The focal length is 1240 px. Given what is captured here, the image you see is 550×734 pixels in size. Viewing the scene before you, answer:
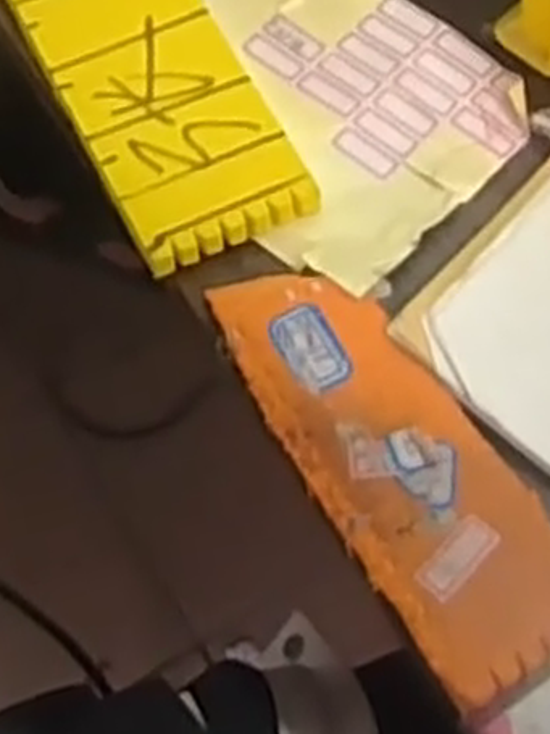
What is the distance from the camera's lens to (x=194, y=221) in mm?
529

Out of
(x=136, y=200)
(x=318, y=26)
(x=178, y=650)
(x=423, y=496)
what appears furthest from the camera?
(x=178, y=650)

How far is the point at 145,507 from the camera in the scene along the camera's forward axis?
1.198 metres

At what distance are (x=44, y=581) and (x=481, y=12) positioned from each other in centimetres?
77.1

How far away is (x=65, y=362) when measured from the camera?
1218 mm

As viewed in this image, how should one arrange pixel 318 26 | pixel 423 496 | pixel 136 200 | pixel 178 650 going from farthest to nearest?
pixel 178 650
pixel 318 26
pixel 136 200
pixel 423 496

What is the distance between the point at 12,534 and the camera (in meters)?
1.204

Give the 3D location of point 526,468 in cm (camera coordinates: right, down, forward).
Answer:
(10.0, 4.0, 49.2)

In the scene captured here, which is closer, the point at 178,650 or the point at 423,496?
the point at 423,496

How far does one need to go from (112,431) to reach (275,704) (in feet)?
2.197

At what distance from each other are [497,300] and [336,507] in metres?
0.111

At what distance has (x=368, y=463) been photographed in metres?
0.492

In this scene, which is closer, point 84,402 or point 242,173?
point 242,173

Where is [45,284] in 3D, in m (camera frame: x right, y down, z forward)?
(-0.225, -0.081, 1.218)

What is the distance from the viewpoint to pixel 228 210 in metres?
0.532

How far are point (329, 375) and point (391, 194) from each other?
0.317 feet

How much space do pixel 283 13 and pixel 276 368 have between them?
193 millimetres

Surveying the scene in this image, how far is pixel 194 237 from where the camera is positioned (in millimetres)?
529

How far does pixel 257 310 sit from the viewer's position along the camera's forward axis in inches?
20.35

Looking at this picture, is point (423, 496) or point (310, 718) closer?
point (423, 496)

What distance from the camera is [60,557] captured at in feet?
3.932

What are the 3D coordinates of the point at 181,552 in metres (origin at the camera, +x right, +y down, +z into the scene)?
(-0.089, 0.175, 1.185)

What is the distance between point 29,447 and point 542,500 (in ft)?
2.649
